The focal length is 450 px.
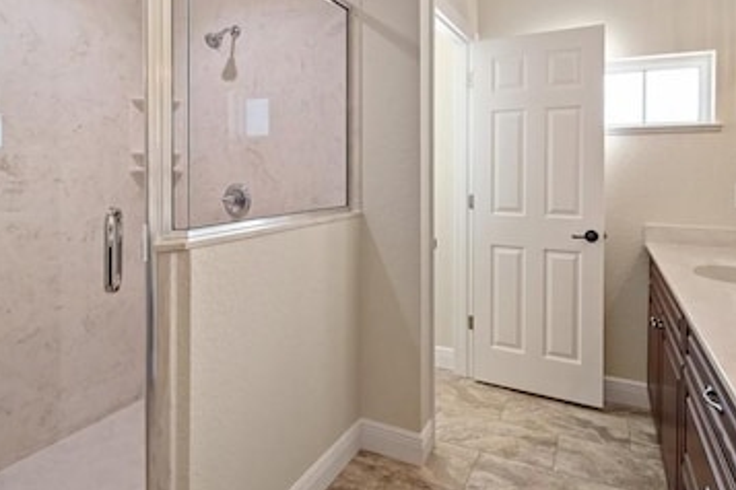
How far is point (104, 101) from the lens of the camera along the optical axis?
202 cm

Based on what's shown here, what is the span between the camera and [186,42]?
4.57ft

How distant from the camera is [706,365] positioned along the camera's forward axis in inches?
46.9

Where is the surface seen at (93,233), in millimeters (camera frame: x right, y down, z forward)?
(-1311, -81, 2226)

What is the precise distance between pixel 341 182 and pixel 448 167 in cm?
112

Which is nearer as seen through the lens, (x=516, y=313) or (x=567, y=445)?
(x=567, y=445)

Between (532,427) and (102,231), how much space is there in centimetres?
235

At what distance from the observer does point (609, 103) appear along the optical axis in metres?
2.55

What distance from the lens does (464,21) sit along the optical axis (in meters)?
2.39

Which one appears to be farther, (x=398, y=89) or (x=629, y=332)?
(x=629, y=332)

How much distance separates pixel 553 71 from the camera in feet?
7.74

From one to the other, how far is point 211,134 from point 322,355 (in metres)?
1.09

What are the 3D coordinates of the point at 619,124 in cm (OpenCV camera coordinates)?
(146, -71, 247)

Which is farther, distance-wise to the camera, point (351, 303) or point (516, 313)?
point (516, 313)

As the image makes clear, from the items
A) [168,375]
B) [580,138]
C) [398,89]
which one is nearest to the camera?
[168,375]

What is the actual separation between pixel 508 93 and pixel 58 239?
2.43 m

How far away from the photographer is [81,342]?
229 cm

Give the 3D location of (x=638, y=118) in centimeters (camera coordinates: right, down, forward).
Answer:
(159, -76, 250)

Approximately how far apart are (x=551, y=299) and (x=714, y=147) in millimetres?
1191

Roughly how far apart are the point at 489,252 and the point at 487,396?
0.82 m

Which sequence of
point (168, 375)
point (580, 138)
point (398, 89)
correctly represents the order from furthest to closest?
point (580, 138) > point (398, 89) > point (168, 375)

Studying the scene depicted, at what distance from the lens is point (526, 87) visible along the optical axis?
2441mm

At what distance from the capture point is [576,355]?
2.56 metres
